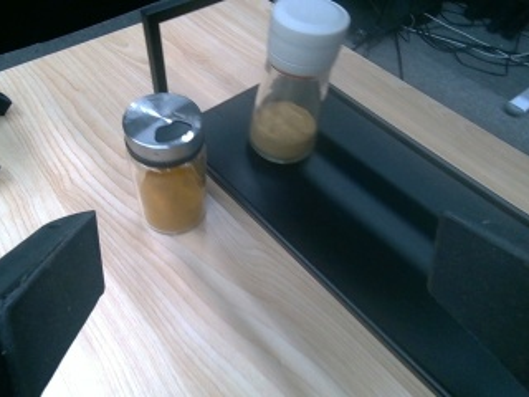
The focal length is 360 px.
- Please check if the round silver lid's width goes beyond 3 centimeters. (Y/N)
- Y
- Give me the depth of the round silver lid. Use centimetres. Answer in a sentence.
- The distance from the camera to the round silver lid is 25.9 centimeters.
